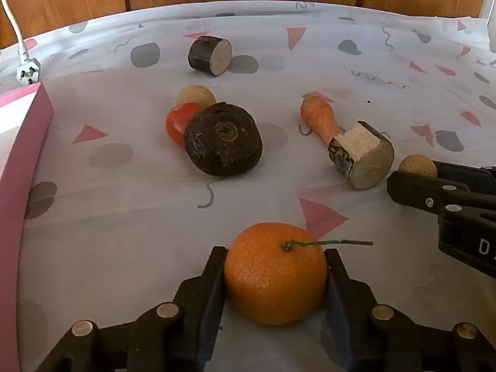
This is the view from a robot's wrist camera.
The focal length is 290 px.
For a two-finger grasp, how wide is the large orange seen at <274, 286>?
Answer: 1.5 inches
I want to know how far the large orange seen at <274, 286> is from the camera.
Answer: 3.6 inches
